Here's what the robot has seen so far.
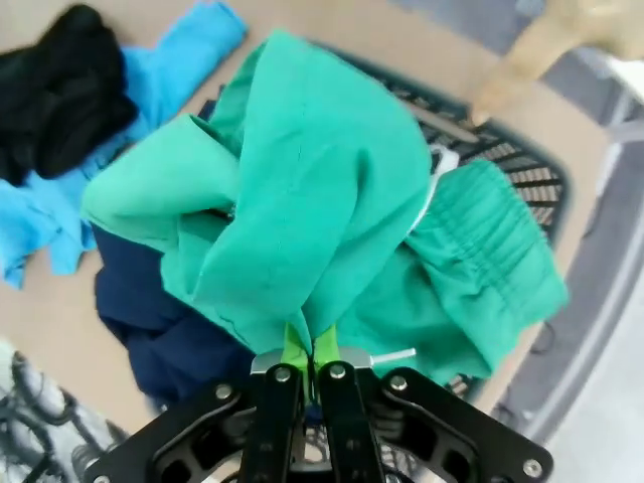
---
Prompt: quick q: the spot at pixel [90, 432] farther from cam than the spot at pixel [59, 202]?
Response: yes

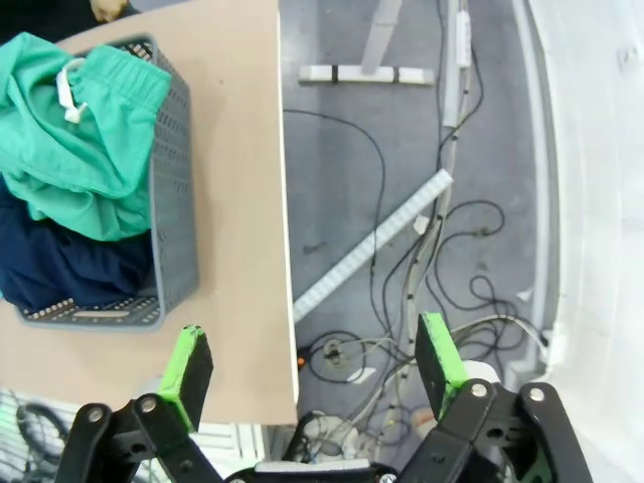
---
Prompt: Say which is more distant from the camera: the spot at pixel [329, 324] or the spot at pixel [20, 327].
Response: spot at pixel [329, 324]

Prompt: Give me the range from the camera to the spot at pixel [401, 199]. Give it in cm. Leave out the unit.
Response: 112.4

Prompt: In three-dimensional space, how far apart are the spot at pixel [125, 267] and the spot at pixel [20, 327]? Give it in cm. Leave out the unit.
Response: 31.2

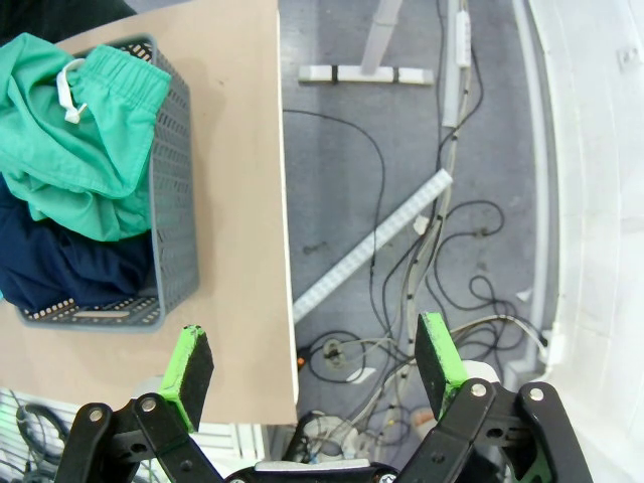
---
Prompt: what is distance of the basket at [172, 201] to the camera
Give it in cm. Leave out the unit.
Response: 37.0

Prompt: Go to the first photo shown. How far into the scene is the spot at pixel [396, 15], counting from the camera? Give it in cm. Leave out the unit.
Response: 32.9

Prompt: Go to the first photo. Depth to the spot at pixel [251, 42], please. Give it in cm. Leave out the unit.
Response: 34.4

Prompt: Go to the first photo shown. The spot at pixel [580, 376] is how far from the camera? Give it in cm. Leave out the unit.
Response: 101.2

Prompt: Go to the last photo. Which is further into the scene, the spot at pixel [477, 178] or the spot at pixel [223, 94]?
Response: spot at pixel [477, 178]

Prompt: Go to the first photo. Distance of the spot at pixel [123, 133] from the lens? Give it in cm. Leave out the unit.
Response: 33.2

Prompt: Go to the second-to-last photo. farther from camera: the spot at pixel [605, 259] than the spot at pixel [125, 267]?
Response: yes

